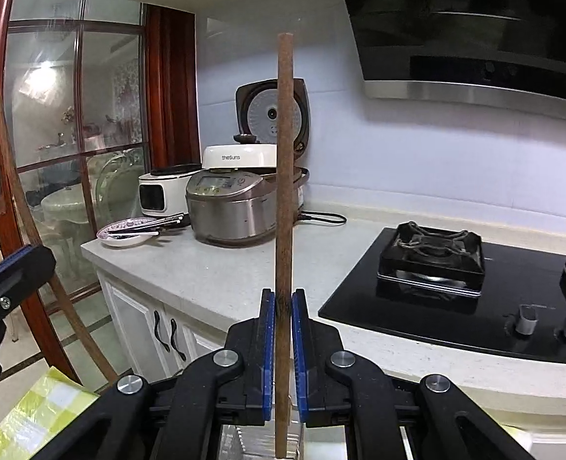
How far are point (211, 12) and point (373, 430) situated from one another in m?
1.33

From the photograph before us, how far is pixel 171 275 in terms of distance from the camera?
62.5 cm

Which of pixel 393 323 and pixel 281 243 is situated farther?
pixel 393 323

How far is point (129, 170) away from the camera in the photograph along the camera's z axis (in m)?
1.09

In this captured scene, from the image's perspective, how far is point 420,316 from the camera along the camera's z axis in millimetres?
444

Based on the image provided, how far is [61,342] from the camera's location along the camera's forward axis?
86.8cm

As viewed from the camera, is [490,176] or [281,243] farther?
[490,176]

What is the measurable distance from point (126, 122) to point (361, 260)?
1.01m

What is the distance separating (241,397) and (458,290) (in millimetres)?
535

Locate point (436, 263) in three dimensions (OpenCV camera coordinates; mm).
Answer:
(283, 63, 507)

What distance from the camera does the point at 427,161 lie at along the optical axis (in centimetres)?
78.0

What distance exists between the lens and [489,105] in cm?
58.7

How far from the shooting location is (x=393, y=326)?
0.43m

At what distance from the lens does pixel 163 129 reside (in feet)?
3.74

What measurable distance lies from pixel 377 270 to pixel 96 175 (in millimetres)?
994

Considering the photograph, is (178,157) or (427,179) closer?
(427,179)

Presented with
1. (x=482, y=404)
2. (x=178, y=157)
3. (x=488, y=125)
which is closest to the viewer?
(x=482, y=404)

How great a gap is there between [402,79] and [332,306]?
56.8 cm

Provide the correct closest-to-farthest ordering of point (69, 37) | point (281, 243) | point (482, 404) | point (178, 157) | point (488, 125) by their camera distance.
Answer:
point (281, 243) < point (482, 404) < point (488, 125) < point (69, 37) < point (178, 157)

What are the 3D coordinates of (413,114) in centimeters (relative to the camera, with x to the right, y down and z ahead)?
(36.8, -32.3, 75.5)

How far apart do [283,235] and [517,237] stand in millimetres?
865

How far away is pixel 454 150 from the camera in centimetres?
72.8

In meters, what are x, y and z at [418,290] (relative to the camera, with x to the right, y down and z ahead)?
(0.249, 0.113, 0.514)
